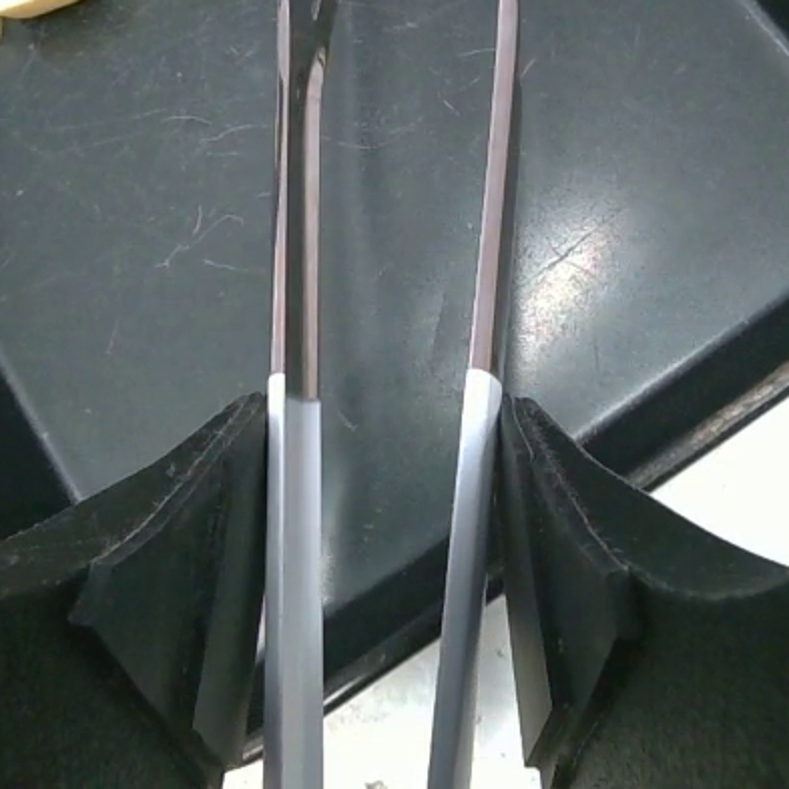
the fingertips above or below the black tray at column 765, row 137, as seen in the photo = Below.
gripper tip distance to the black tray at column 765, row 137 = 11.5 centimeters.
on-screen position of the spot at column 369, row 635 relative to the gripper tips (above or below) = Below.
